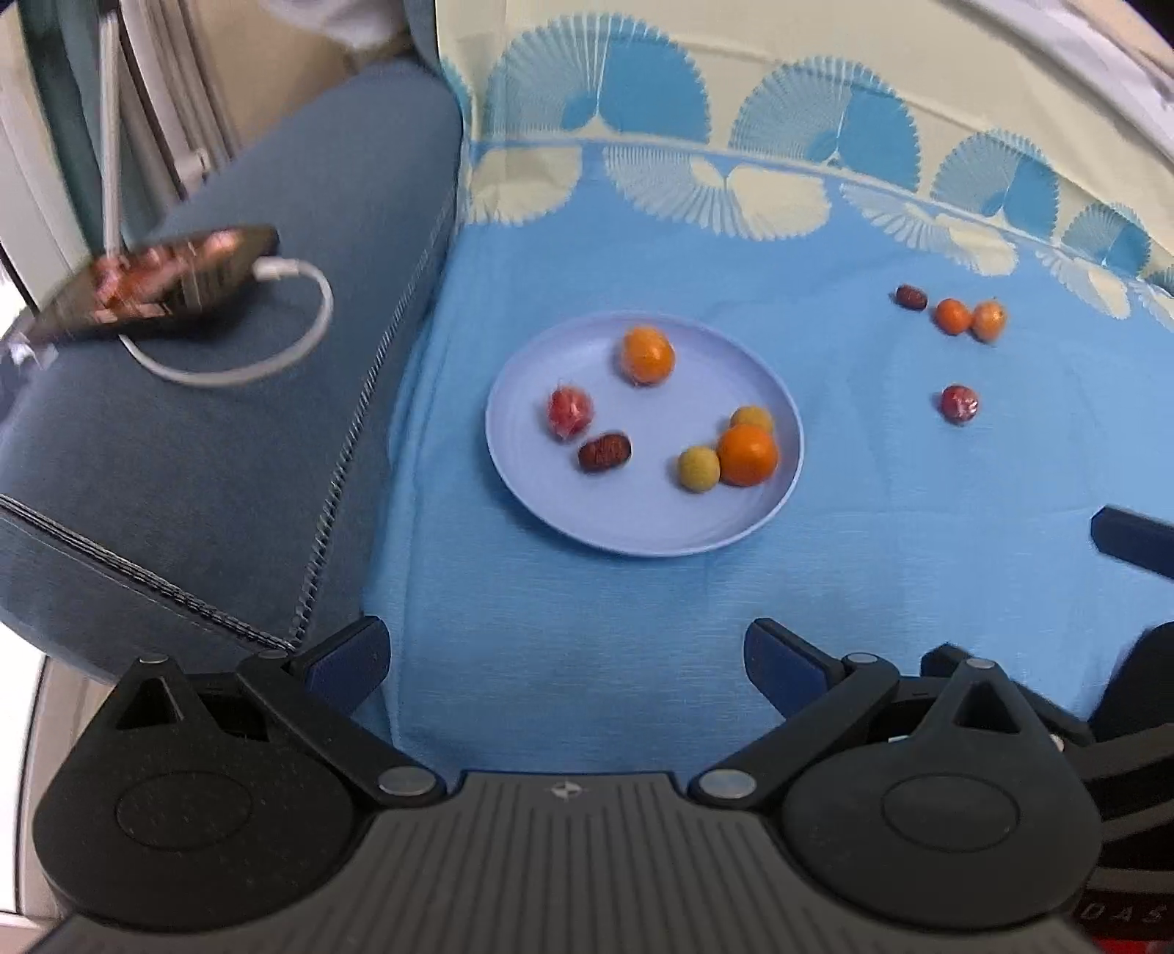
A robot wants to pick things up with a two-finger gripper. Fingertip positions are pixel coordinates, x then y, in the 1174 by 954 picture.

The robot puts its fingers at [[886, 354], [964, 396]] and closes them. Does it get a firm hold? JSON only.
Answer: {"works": false, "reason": "slips"}

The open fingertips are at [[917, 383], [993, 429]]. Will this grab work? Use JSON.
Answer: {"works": true}

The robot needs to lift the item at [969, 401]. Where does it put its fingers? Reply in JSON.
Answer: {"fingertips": [[925, 407], [985, 408]]}

